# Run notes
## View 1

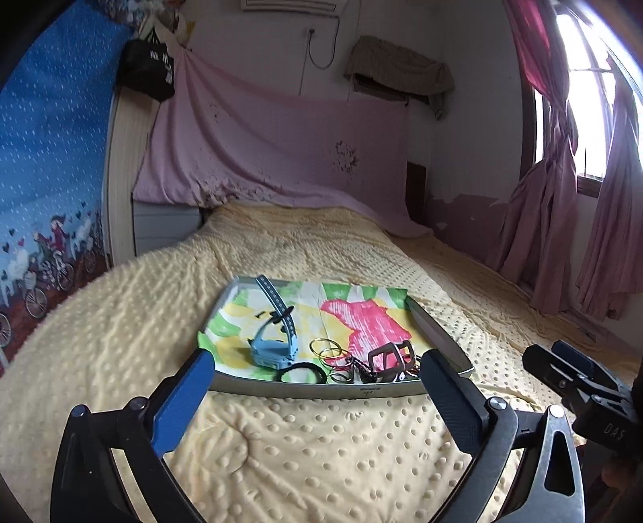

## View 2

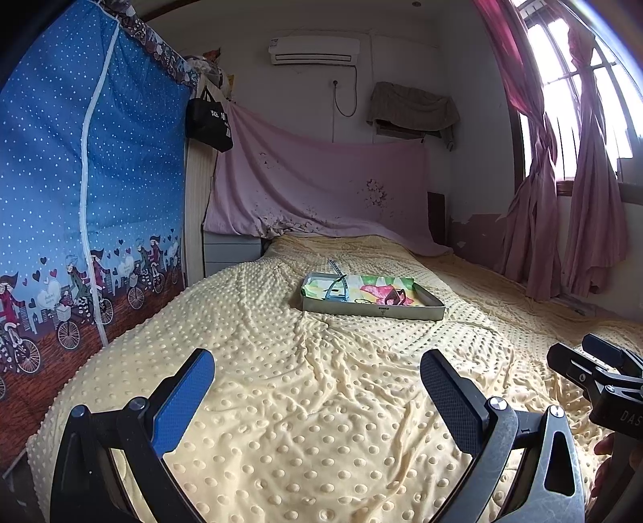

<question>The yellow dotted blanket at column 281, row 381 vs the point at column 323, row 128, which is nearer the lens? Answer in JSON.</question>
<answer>{"answer": "yellow dotted blanket at column 281, row 381"}</answer>
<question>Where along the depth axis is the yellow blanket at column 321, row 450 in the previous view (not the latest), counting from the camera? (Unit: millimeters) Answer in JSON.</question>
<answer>{"answer_mm": 177}</answer>
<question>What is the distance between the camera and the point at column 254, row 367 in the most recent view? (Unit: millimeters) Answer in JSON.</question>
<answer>{"answer_mm": 319}</answer>
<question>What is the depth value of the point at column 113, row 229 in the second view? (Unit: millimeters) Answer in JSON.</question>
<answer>{"answer_mm": 657}</answer>
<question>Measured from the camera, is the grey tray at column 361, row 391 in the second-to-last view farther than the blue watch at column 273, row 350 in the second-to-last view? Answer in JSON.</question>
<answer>{"answer": false}</answer>
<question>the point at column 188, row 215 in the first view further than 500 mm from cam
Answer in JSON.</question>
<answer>{"answer": true}</answer>
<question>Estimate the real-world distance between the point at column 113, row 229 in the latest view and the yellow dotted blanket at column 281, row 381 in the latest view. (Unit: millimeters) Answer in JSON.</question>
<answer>{"answer_mm": 839}</answer>
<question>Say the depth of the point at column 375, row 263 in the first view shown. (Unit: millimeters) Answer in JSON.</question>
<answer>{"answer_mm": 725}</answer>
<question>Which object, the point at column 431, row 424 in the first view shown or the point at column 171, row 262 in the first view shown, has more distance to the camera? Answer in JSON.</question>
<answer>{"answer": "point at column 171, row 262 in the first view shown"}</answer>
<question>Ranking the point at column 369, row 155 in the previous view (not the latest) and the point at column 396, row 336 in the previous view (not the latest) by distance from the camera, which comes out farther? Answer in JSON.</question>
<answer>{"answer": "point at column 369, row 155 in the previous view (not the latest)"}</answer>
